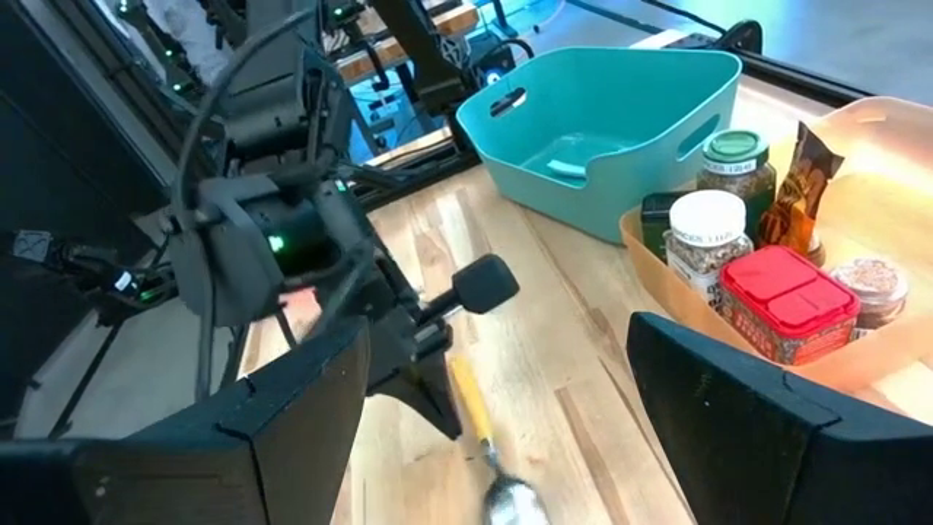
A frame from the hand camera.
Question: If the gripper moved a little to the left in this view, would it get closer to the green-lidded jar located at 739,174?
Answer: no

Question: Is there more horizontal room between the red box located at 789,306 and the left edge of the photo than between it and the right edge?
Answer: yes

